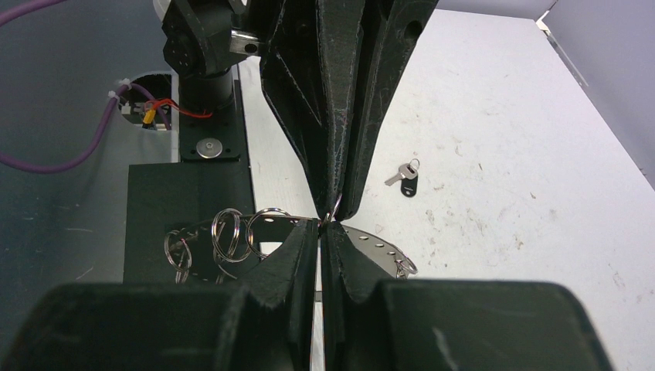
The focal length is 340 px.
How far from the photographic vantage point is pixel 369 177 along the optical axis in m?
0.453

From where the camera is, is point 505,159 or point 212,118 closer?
point 212,118

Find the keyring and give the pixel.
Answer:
(408,266)

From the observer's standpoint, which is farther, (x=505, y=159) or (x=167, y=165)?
(x=505, y=159)

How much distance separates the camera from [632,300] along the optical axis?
1.520 ft

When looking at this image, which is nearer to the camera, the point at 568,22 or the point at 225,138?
the point at 225,138

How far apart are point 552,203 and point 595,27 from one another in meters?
0.476

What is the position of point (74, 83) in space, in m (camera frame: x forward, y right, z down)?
(0.411, -0.311, -0.125)

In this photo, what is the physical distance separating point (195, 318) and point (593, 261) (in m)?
0.609

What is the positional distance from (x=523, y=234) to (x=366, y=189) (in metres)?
0.237

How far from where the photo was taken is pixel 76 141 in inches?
14.82

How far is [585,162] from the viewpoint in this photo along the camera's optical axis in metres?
0.585

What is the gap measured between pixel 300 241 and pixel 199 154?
0.323 m

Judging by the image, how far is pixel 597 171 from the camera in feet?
1.913

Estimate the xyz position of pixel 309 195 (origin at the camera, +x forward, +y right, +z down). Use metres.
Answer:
(0.416, -0.020, 0.013)

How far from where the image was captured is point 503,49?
701 millimetres

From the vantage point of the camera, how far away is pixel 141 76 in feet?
1.441

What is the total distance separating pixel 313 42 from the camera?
0.143 metres
